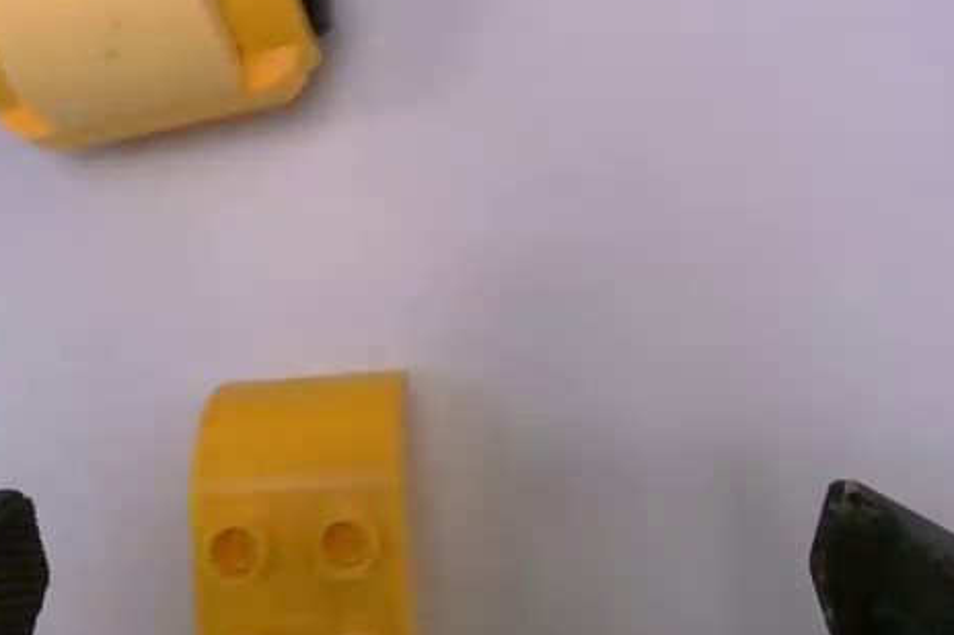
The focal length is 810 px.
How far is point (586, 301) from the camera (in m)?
0.14
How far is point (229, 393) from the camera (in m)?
0.13
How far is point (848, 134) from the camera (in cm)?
13.9
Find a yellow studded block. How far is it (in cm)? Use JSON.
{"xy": [297, 488], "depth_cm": 11.1}
